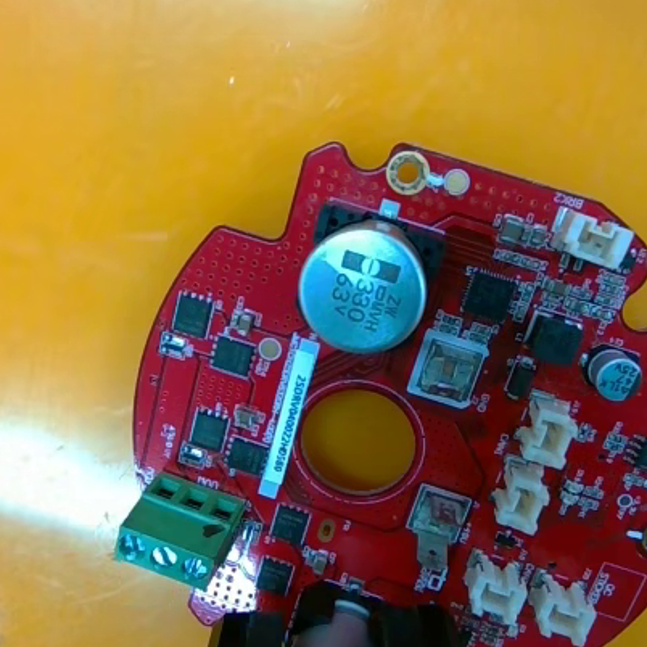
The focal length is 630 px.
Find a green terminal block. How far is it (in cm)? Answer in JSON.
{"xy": [174, 528], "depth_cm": 9.6}
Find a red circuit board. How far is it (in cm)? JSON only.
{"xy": [594, 522], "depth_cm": 10.1}
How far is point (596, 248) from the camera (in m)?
0.09
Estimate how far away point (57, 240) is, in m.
0.10
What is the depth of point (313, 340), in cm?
9.7
